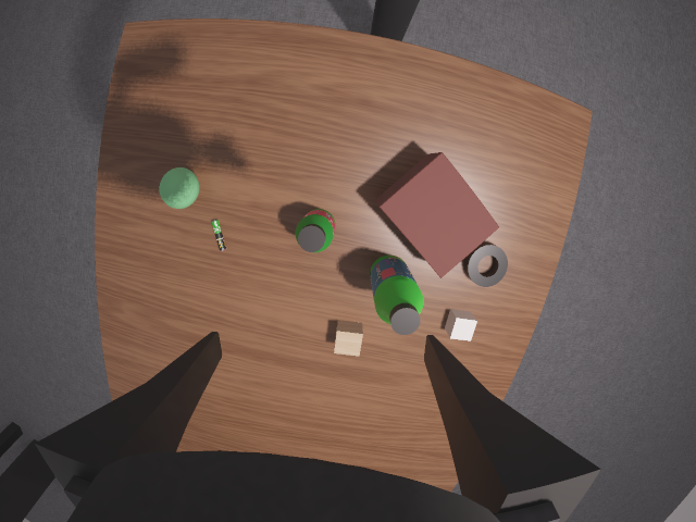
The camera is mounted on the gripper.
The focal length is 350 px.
> Is it the case that the bottle located at 315,231 is closer to the camera than the cube located at 348,337? (yes/no)
Yes.
> Determine whether the battery located at 219,235 or the ball located at 179,188 is closer to the camera.
The ball.
> Is pixel 209,413 farther from the camera than pixel 423,241, or is it the other way around?
Pixel 209,413.
> how about the box located at 437,212, is it farther than 60 centimetres from the camera
(yes/no)
No.
> Which one is less deep in the scene, pixel 38,320 or pixel 374,203?
Pixel 374,203.
> How far does pixel 463,91 lie from the point of view of this shot?
41.7 centimetres.
> Quick one: depth of pixel 650,419?
146.8 centimetres.
